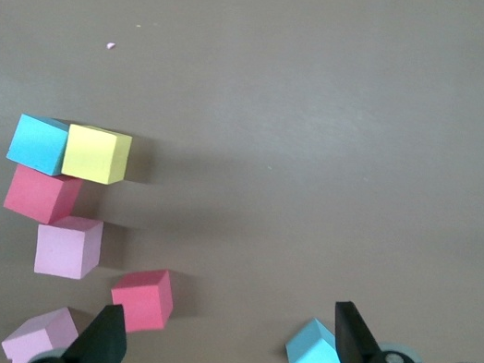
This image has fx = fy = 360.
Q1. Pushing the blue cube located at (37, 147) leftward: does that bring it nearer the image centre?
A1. no

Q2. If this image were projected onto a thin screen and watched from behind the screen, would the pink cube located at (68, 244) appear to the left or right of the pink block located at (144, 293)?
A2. right

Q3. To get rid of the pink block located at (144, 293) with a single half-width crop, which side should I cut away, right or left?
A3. left

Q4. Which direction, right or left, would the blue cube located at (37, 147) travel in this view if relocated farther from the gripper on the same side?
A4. left

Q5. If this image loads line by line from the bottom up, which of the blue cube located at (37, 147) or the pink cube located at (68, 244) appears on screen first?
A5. the pink cube

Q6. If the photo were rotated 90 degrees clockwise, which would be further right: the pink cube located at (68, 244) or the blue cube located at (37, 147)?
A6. the blue cube

